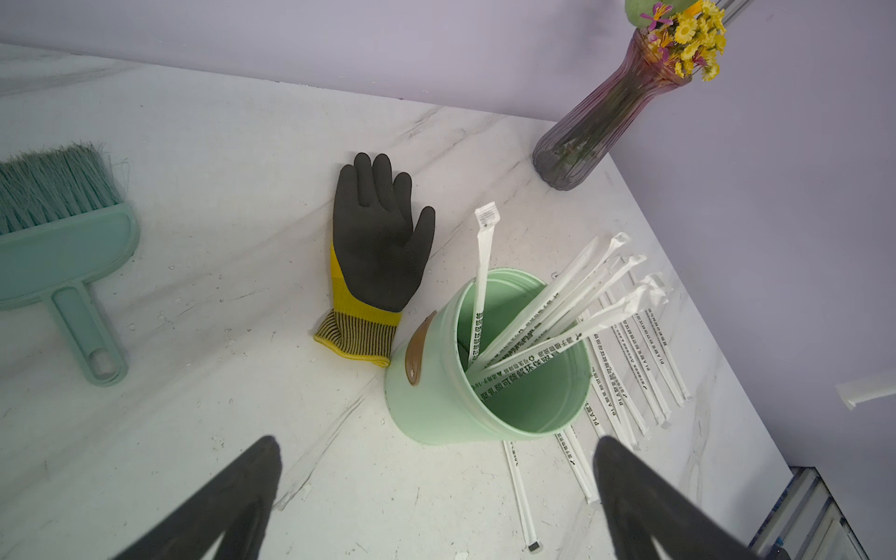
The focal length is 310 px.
Whether the black-and-yellow glove is to the gripper's right. Answer yes or no. -> No
Tool tip moves 2.2 in along its heading. Still short of the mint-green storage container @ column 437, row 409 afterwards? Answer yes or no. -> Yes
from the fingertips, is the green hand brush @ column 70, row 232 under 7 in away
Answer yes or no. -> No
What's the z-distance of the black-and-yellow glove from the camera? -> 13.7 in
How much lateral travel brings the tool tip in line with the mint-green storage container? -> Left by 0.1 in
